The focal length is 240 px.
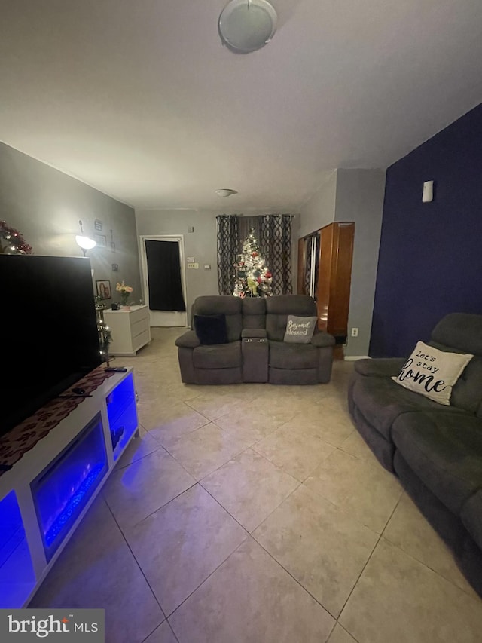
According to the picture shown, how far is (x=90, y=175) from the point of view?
3.13 metres

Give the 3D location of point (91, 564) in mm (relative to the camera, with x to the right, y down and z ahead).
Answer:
(-679, 1101, 1109)

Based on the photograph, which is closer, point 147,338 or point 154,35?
point 154,35

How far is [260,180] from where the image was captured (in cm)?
339

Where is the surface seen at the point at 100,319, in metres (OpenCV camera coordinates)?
(-1.82, -0.02, 3.17)

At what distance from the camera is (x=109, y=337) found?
123 inches

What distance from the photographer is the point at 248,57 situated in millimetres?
1368

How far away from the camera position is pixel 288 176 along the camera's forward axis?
10.7ft

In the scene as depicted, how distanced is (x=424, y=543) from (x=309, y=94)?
2712 millimetres

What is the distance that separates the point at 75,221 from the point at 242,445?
3.44 metres

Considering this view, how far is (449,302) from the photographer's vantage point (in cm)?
218

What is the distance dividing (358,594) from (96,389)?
166 cm

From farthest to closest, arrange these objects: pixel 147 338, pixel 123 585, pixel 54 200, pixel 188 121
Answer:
pixel 147 338 > pixel 54 200 > pixel 188 121 > pixel 123 585

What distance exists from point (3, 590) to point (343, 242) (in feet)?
12.1

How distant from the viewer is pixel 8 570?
0.89m

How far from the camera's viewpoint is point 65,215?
3.06 metres

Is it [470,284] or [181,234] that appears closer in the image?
[470,284]

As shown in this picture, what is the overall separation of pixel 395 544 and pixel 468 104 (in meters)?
2.92

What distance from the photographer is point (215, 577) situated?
106cm

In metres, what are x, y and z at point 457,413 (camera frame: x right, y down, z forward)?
(1.35, 0.57, 1.52)

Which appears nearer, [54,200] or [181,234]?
[54,200]

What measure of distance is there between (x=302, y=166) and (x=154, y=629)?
374 cm

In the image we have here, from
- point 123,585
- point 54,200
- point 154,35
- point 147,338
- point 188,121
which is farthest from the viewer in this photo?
point 147,338
